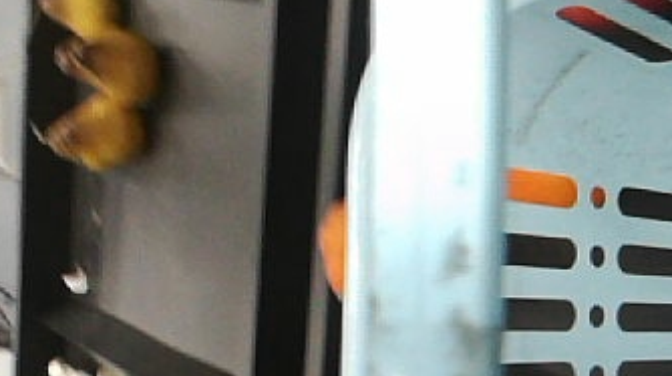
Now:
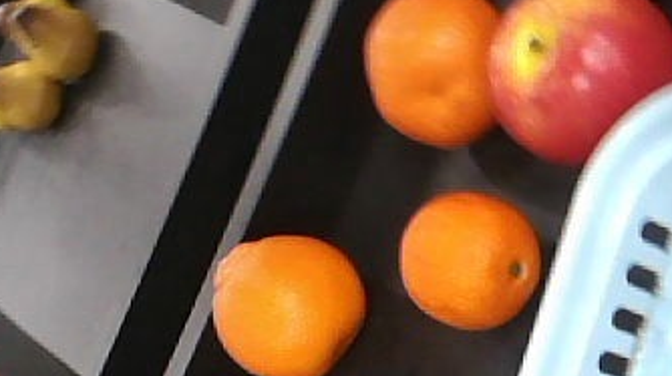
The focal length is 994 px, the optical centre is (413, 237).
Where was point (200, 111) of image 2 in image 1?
[261, 93]
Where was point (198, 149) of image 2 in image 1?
[271, 131]
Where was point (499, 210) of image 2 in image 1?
hidden
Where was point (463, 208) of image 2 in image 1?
hidden
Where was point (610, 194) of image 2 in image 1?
hidden
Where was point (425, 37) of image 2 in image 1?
out of view
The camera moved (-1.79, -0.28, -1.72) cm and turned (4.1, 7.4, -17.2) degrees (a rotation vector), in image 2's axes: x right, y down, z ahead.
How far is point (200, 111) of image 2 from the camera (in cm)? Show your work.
Match in image 1: (261, 93)
Lens distortion: small
Corrected for the turn = (261, 93) rotated by (-4.1, -7.4, 17.2) degrees = (170, 103)
Parallax in x = 170 - 200 = -30 px
Pixels from centre = 170 - 413 = -243 px
Depth = (focal length × move right - pixels from centre × move ahead) / parallax = (994 × (-1.79) - (-243) × (-1.72)) / (-30) = (-1779.26 - 417.96) / (-30) = -2197.22 / (-30) = 73.2 cm
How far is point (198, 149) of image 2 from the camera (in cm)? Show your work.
Match in image 1: (271, 131)
Lens distortion: small
Corrected for the turn = (271, 131) rotated by (-4.1, -7.4, 17.2) degrees = (168, 143)
Parallax in x = 168 - 198 = -30 px
Pixels from centre = 168 - 413 = -245 px
Depth = (focal length × move right - pixels from centre × move ahead) / parallax = (994 × (-1.79) - (-245) × (-1.72)) / (-30) = (-1779.26 - 421.4) / (-30) = -2200.66 / (-30) = 73.4 cm
